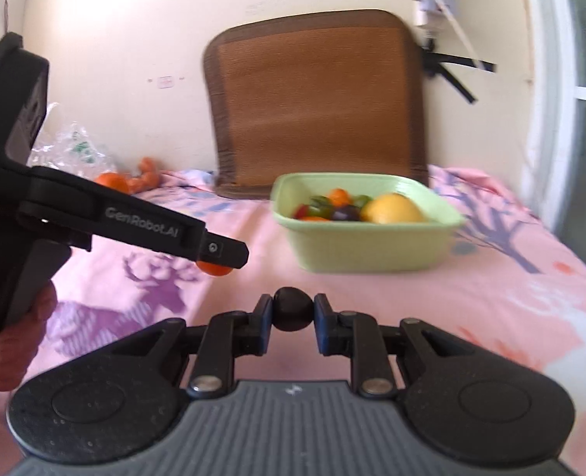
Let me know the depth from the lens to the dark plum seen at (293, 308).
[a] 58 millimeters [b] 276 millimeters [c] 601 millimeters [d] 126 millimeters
d

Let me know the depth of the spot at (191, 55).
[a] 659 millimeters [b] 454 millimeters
b

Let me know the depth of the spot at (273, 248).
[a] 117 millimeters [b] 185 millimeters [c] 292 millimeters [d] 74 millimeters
c

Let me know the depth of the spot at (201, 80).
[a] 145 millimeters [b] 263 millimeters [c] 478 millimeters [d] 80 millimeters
c

